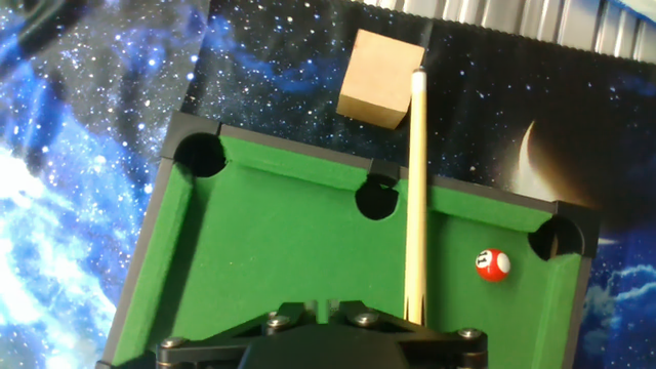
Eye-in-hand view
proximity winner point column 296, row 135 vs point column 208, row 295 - Point column 208, row 295.
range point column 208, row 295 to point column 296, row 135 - 0.163 m.
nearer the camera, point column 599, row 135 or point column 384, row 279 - Point column 384, row 279.
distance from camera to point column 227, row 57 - 0.441 m.
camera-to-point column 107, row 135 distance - 0.427 m.
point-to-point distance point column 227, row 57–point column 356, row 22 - 0.129 m.
